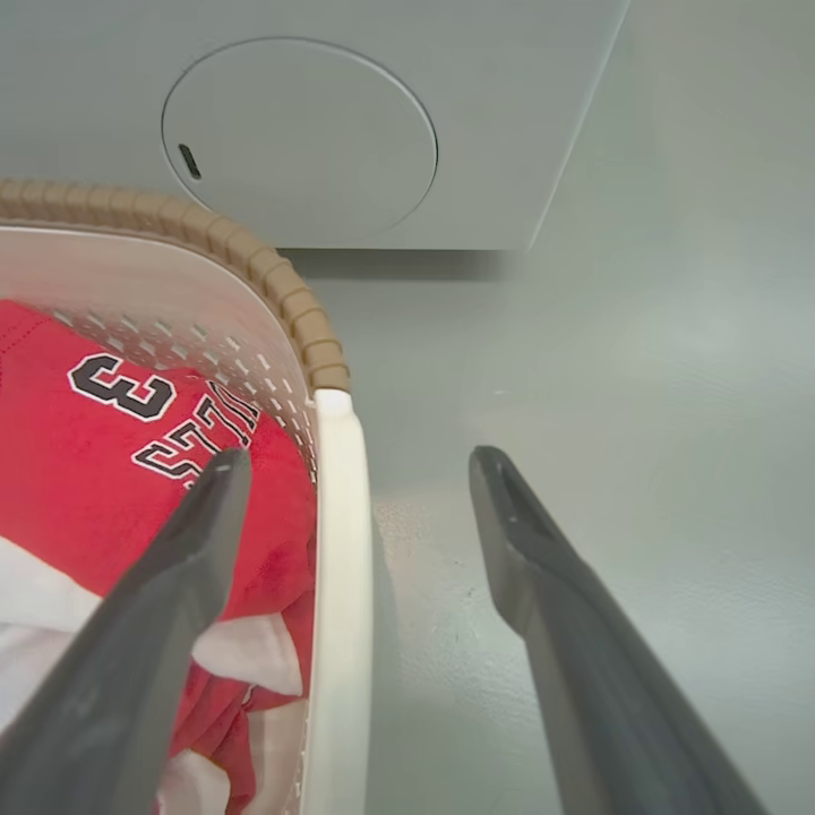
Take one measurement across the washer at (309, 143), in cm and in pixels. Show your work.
True size ≈ 10.3 cm
Edges: (185, 76), (418, 203)
Size in pixels = √((418 - 185)² + (203 - 76)²) = 265 px
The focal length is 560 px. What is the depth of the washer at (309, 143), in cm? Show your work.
Distance = focal length × true size / size in pixels = 560 × 10.3 / 265 = 21.8 cm
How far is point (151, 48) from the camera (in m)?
0.181
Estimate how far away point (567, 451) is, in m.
0.265
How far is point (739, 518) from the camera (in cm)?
25.0
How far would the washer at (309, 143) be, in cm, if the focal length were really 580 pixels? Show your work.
Distance = focal length × true size / size in pixels = 580 × 10.3 / 265 = 22.5 cm
